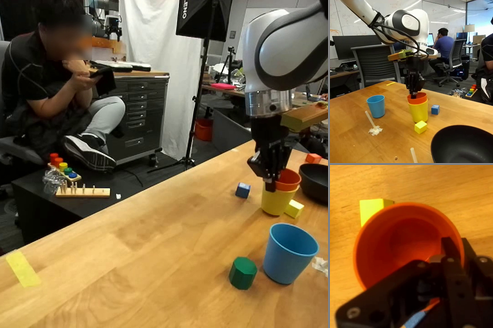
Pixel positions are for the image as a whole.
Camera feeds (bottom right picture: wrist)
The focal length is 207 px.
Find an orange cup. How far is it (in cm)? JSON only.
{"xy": [407, 237], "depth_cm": 21.4}
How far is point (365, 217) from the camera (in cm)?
23.3
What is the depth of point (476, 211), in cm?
24.4
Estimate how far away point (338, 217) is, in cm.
26.8
